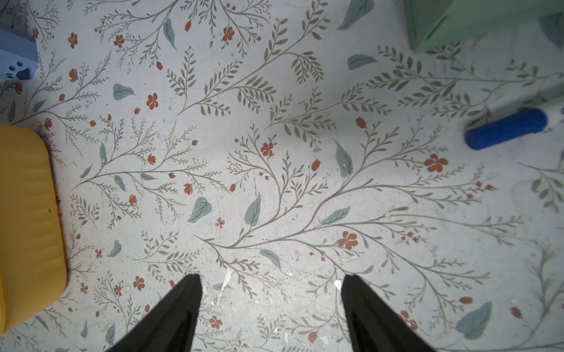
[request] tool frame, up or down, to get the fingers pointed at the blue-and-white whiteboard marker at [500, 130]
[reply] up
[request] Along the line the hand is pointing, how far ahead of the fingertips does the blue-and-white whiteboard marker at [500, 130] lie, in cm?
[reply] 7.4
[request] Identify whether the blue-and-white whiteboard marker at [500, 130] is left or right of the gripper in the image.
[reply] right
